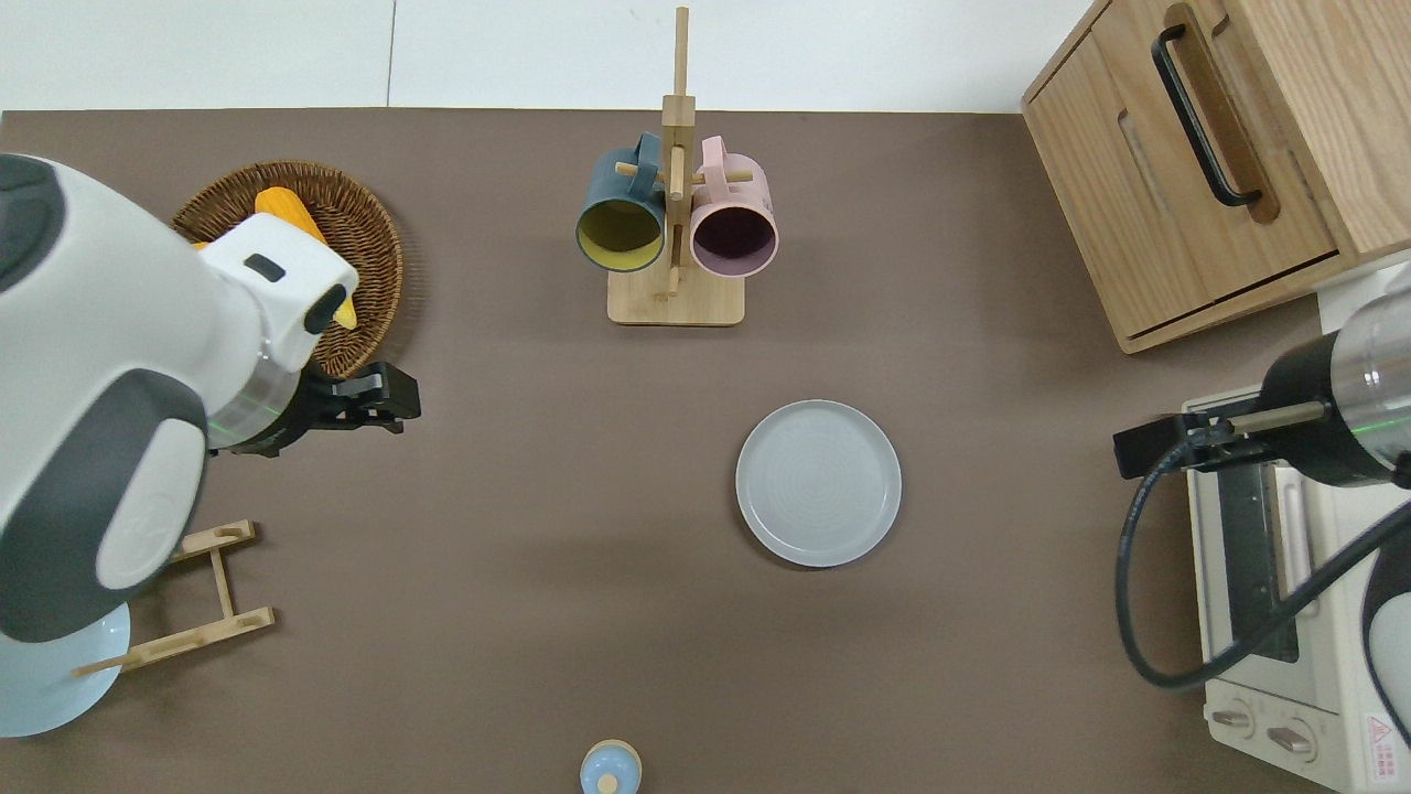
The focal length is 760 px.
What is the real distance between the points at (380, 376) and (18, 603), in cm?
24.5
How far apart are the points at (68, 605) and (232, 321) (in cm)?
13.7
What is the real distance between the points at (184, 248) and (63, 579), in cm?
13.8
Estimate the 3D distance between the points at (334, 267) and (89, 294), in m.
0.150
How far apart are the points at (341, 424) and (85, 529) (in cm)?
23.8
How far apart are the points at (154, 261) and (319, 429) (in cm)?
21.7
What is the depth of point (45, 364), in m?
0.264
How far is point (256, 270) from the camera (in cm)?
40.1
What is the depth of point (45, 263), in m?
0.254
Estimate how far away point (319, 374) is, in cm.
46.2
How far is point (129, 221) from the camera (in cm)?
28.9
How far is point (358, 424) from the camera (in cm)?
51.8
